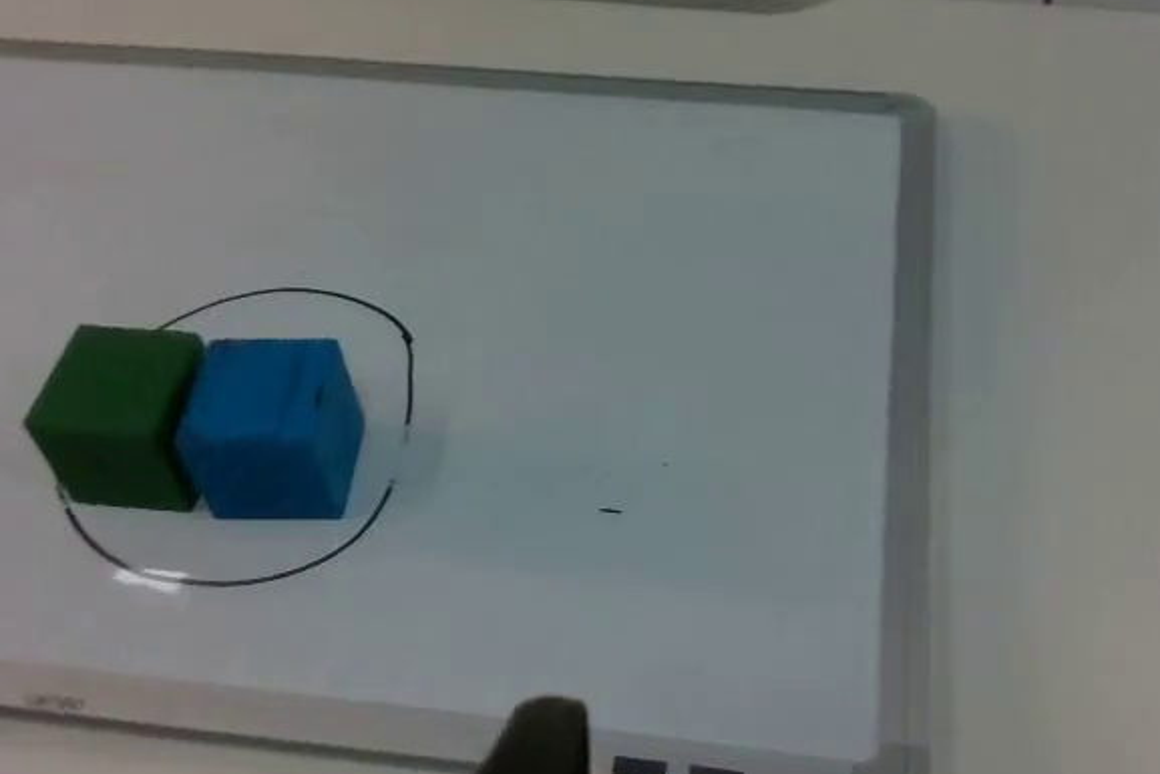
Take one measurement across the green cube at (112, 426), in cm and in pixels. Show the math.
Physical size ≈ 6.7 cm
Opposite edges: (107, 503), (119, 329)
Apparent size = sqrt((119 - 107)^2 + (503 - 329)^2) = 174 px
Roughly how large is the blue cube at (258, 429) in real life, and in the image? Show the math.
Physical size ≈ 7.2 cm
Opposite edges: (179, 429), (362, 429)
Apparent size = 362 - 179 = 183 px
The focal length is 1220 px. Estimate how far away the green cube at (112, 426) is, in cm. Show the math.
Depth = focal length * physical size / apparent size = 1220 * 6.7 / 174 = 47.0 cm
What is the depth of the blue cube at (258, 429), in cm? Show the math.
Depth = focal length * physical size / apparent size = 1220 * 7.2 / 183 = 48.0 cm
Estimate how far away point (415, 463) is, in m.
0.496
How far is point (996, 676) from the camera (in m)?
0.433
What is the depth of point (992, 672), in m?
0.434
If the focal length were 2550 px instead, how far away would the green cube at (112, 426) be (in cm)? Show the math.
Depth = focal length * physical size / apparent size = 2550 * 6.7 / 174 = 98.2 cm
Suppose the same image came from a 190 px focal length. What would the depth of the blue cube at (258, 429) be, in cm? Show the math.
Depth = focal length * physical size / apparent size = 190 * 7.2 / 183 = 7.5 cm
